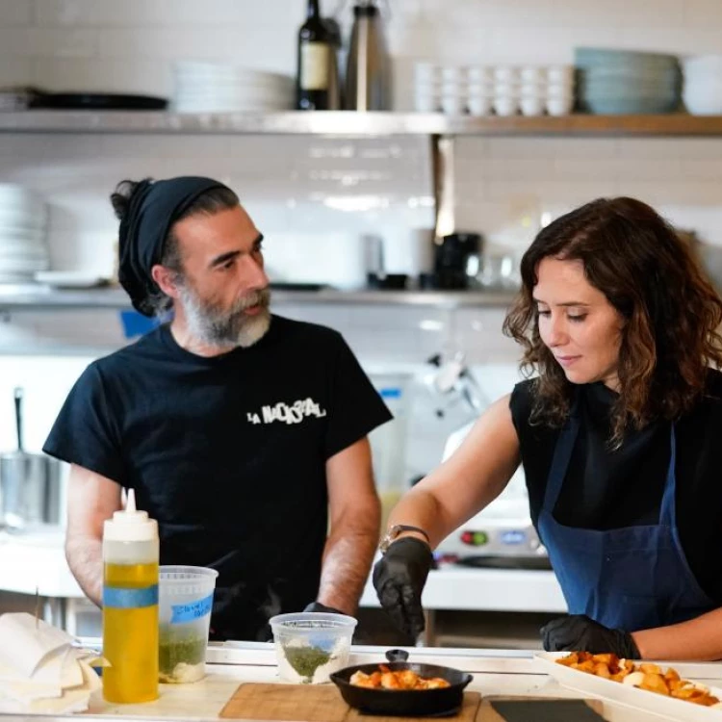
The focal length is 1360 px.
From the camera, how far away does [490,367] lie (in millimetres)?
4270

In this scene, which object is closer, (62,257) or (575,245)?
(575,245)

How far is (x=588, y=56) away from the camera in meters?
3.98

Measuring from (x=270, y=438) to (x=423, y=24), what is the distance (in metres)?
2.01

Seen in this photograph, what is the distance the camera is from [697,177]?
4207mm

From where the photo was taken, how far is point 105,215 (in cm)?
434

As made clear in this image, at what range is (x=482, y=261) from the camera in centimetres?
405

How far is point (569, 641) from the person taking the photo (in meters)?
2.02

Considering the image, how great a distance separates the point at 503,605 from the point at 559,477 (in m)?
1.13

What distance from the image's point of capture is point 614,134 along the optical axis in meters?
4.00

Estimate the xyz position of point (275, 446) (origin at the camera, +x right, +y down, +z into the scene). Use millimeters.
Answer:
(-167, 167, 2662)

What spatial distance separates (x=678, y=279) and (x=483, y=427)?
45cm

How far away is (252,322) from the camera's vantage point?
2.67m

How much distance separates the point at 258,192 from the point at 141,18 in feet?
2.19

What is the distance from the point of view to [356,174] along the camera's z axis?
14.1 ft

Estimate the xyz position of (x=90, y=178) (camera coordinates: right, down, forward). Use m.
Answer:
(-0.86, -0.58, 4.33)

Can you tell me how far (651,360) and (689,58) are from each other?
2158 millimetres

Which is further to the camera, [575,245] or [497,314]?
[497,314]

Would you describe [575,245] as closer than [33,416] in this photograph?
Yes

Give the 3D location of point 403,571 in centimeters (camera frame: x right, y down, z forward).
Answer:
(7, 33, 211)

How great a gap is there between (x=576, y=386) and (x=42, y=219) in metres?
2.27
